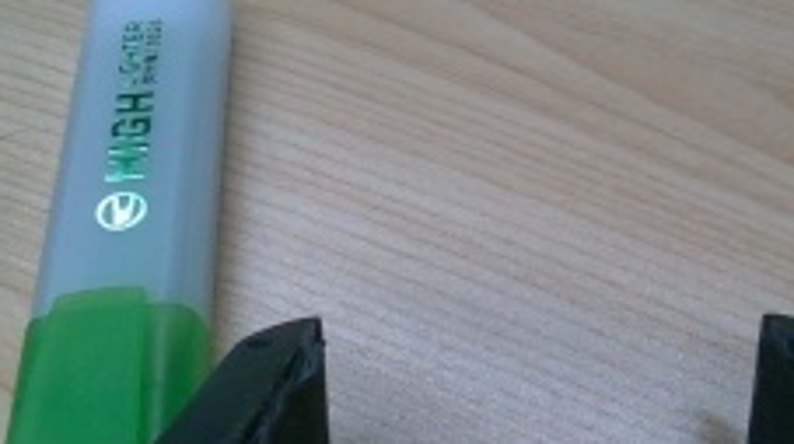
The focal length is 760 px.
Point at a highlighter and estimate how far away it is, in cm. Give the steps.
Position in the image: (117, 340)
Endpoints: (43, 261), (211, 293)
Span in pixels = sqrt((211 - 43)^2 + (293 - 261)^2) = 171 px
Actual span: about 2.4 cm
Depth = focal length * actual span / span in pixels = 760 * 2.4 / 171 = 10.7 cm
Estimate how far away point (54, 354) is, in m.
0.100
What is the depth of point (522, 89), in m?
0.146
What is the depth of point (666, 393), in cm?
11.3
